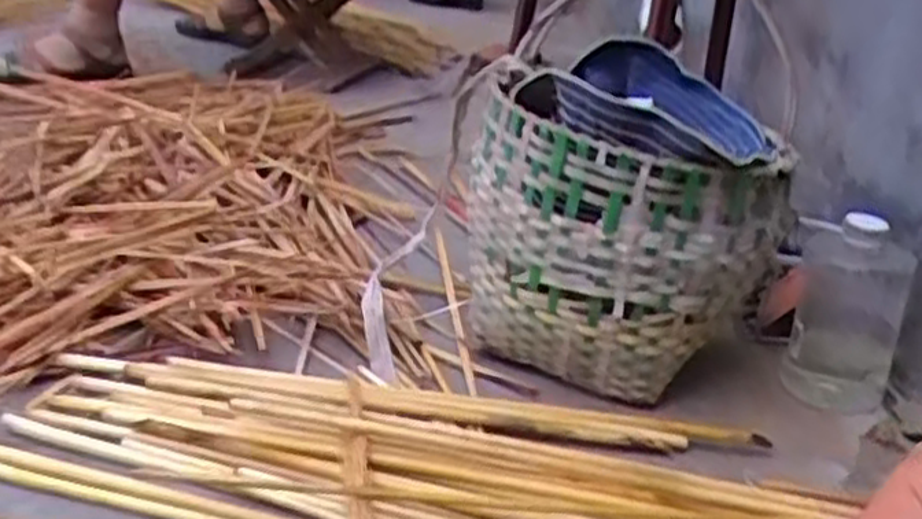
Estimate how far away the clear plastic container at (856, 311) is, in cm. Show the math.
Opposite edges: (848, 212), (848, 414)
True size ≈ 19.7 cm
Size in the image = 414 - 212 = 202 px
Focal length ≈ 970 px
Distance = focal length · true size / size in the image = 970 · 19.7 / 202 = 94.6 cm
